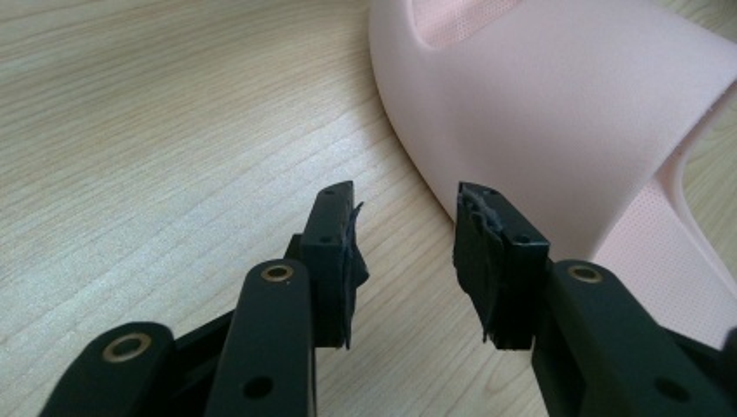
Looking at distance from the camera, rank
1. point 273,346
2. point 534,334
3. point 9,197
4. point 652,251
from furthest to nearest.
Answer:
1. point 652,251
2. point 9,197
3. point 534,334
4. point 273,346

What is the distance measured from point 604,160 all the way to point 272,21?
14.4 centimetres

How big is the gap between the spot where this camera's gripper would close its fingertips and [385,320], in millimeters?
47

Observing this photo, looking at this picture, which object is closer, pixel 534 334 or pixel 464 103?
pixel 534 334

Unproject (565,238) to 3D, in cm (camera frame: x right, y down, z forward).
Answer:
(6.6, 1.0, 12.6)

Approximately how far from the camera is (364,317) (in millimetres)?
143

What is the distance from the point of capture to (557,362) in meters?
0.07

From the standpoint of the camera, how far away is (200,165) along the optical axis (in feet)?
0.46

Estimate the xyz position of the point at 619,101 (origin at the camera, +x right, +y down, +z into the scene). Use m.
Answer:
(0.078, -0.034, 0.117)

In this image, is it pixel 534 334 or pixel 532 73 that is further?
pixel 532 73

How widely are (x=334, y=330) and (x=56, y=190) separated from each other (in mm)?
111

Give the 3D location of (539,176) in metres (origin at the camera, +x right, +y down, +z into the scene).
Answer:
(0.058, -0.011, 0.127)

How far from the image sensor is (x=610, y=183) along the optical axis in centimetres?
11.4

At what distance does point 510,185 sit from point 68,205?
0.495 ft

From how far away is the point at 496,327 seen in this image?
3.17 inches

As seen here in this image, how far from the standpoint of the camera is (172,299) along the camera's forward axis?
0.413ft

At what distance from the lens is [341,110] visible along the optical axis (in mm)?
165

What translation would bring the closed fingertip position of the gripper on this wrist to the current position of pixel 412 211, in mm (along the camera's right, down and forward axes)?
(9, -6, 48)

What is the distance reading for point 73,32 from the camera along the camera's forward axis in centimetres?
14.1

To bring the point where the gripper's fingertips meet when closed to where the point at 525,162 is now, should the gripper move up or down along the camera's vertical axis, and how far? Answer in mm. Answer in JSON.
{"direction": "up", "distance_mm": 23}

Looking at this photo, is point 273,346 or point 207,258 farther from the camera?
point 207,258

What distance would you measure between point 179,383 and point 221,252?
0.08m

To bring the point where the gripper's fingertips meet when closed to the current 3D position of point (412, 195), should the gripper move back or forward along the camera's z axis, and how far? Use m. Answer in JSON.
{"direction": "forward", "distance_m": 0.050}

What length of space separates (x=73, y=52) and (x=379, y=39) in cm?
11.6

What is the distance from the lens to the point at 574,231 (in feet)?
0.41

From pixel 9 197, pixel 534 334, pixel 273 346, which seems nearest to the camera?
pixel 273 346

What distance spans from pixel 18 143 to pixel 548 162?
17.7 cm
